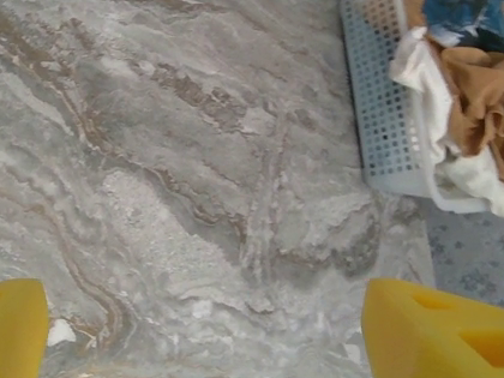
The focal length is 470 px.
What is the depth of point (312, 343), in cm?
50.0
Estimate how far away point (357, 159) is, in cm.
62.8
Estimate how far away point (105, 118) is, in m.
0.400
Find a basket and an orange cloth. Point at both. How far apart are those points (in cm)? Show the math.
Basket: at (399, 166), depth ≈ 56.9 cm
Orange cloth: at (499, 91), depth ≈ 54.0 cm
Gap in the image plane ≈ 13.7 cm
Depth gap = 56.9 − 54.0 = 2.9 cm
Total distance = √(gap in the image plane² + depth gap²) = √(13.7² + 2.9²) = 14.0 cm
